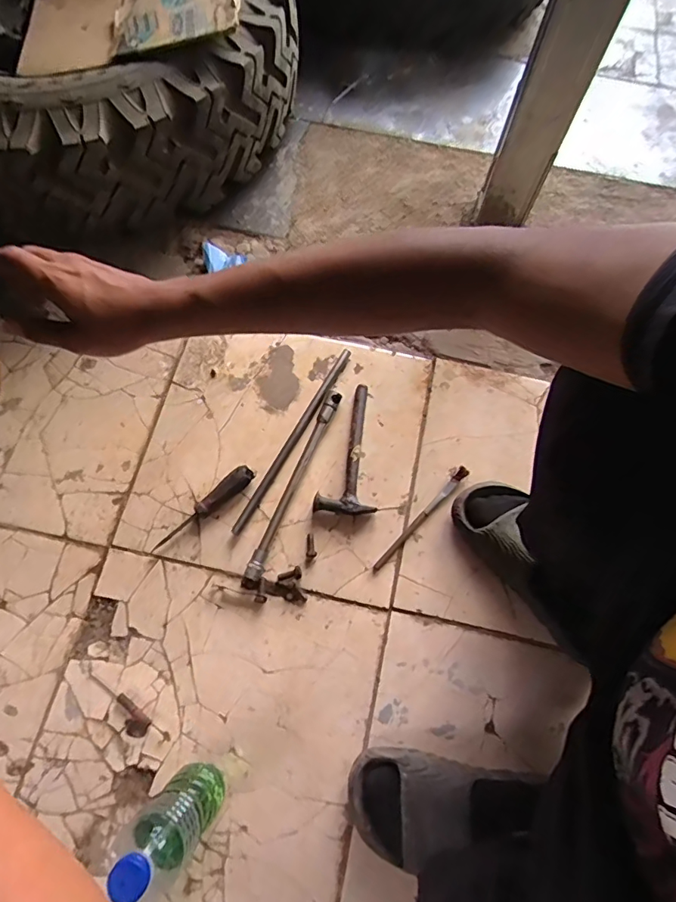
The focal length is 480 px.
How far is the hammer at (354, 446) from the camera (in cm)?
72.9
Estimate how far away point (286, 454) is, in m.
0.739
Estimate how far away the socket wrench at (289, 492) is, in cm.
70.7
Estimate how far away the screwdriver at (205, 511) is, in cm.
69.0
